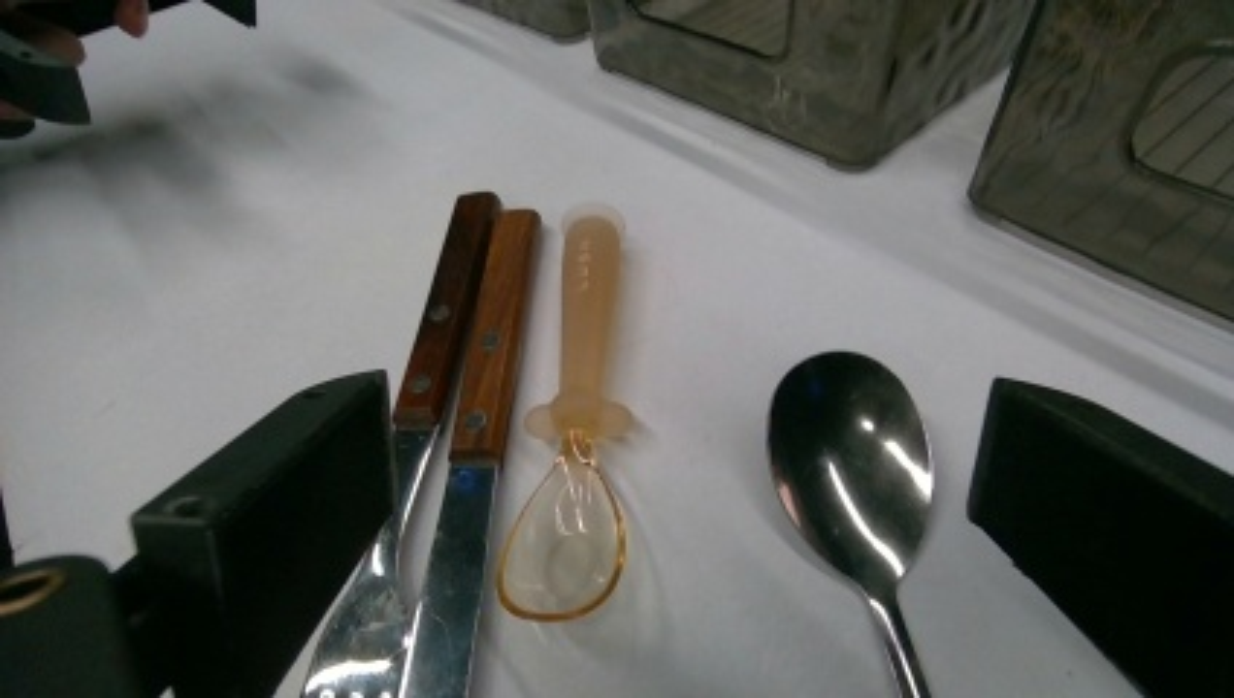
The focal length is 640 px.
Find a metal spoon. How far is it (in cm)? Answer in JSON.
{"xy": [851, 463], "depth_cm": 13.4}
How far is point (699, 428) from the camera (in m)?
0.16
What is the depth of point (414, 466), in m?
0.16
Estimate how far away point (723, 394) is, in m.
0.17
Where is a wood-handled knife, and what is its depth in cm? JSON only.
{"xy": [475, 481], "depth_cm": 15.3}
